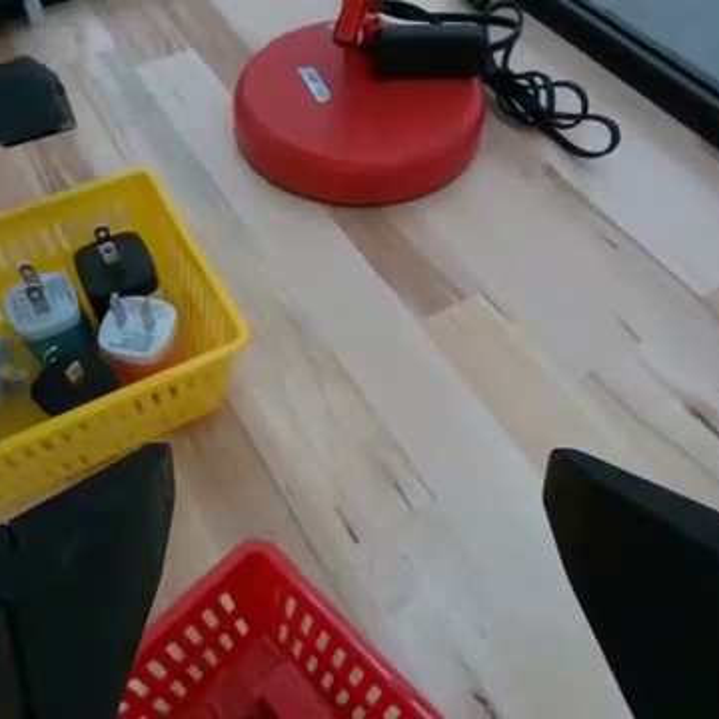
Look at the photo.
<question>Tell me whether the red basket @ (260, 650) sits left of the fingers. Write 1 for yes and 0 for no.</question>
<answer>1</answer>
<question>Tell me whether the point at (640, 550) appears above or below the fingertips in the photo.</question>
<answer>Below.</answer>
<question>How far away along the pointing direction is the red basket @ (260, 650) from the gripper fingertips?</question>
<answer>Approx. 0.085 meters.</answer>
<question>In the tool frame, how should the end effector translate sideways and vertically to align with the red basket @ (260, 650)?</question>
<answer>Left 0.025 meters, then down 0.121 meters.</answer>
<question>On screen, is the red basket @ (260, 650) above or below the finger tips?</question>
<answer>Below.</answer>
